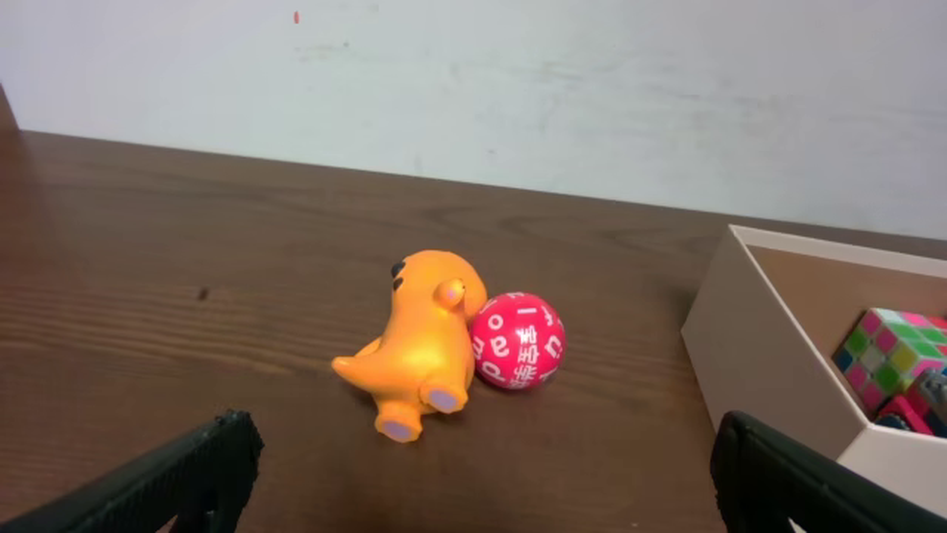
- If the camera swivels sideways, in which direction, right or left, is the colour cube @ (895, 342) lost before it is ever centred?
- Left
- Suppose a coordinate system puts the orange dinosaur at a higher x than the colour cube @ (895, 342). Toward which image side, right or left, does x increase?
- Left
